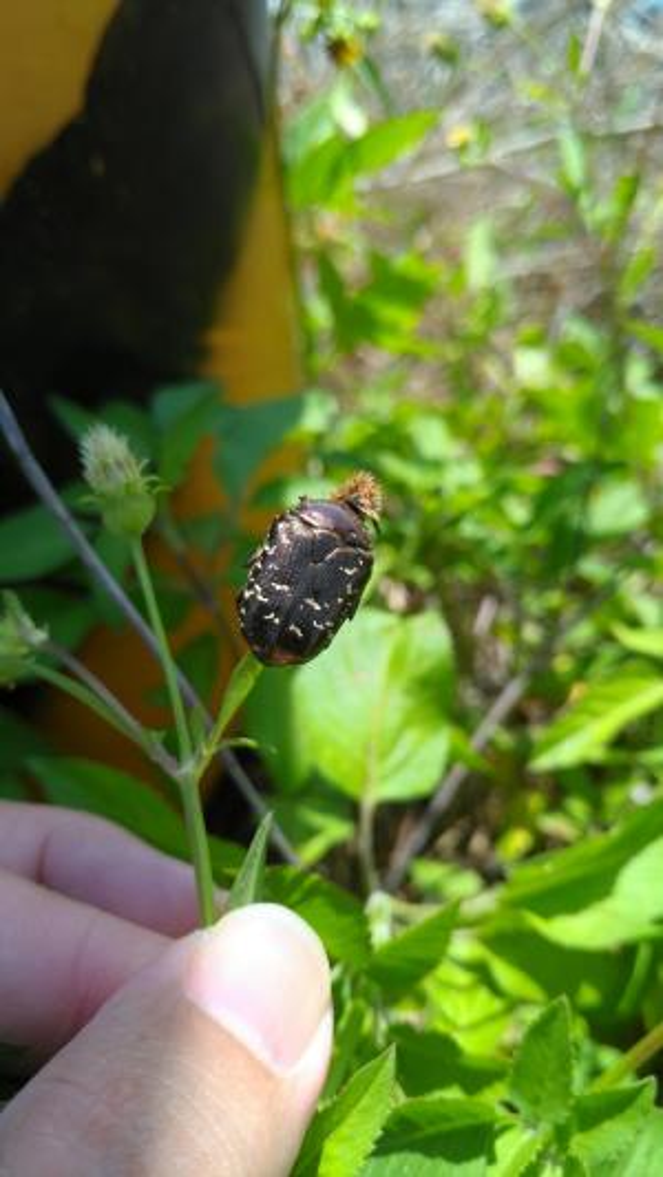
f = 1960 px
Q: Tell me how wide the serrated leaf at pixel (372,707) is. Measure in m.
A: 0.026 metres
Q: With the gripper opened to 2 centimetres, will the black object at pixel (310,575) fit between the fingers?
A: yes
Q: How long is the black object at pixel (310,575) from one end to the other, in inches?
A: 0.6 inches
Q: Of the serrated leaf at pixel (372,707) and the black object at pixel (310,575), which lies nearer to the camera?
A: the black object
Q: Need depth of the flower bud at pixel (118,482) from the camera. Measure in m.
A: 0.159 metres
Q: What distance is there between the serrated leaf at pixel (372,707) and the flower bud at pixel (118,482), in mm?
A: 71 millimetres
